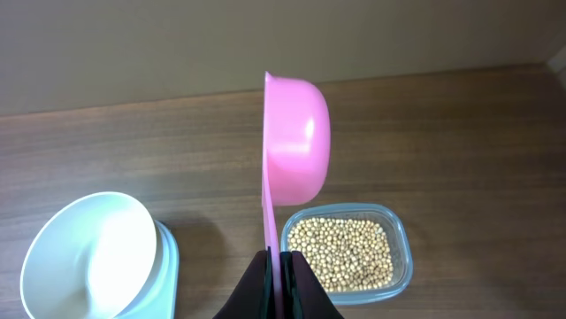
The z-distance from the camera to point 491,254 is 16.2 inches.
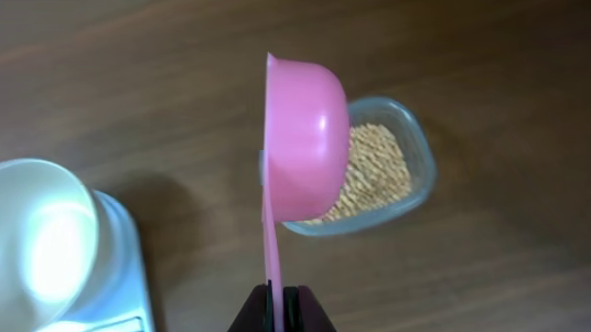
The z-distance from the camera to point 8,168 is 13.2 inches.
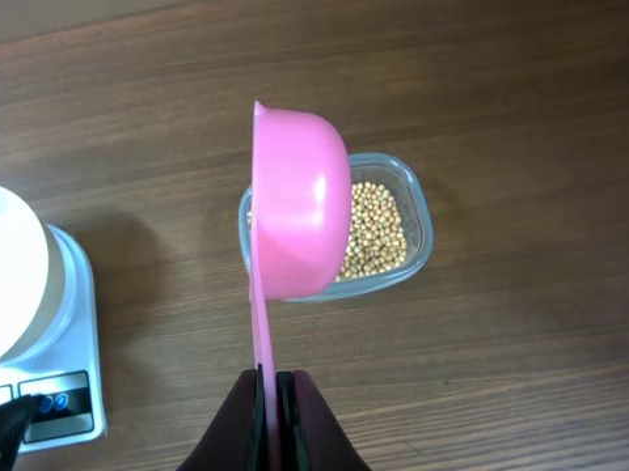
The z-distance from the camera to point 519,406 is 15.5 inches.
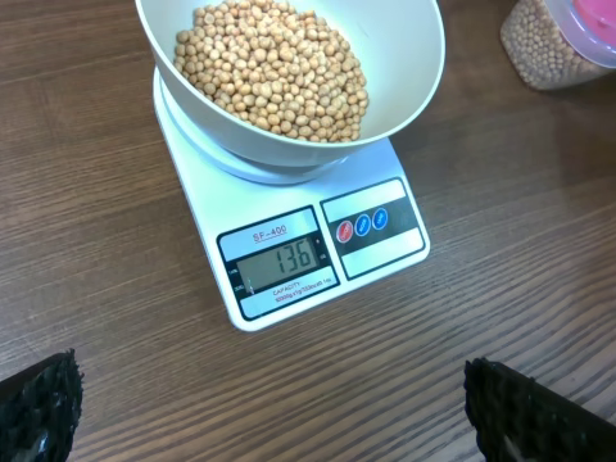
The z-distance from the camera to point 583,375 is 13.1 inches.
